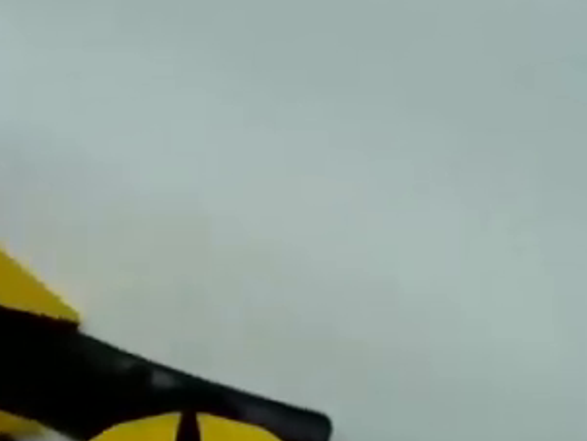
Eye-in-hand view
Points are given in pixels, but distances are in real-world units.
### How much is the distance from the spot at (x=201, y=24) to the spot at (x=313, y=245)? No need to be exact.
about 0.14 m

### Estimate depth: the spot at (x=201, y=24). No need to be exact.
about 0.20 m

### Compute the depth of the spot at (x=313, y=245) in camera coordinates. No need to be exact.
about 0.16 m

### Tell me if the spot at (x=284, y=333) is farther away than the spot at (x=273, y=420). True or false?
true

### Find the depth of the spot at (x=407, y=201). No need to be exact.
about 0.17 m

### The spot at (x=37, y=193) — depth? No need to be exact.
about 0.16 m

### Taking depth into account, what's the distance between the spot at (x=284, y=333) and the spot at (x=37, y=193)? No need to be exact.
about 0.13 m

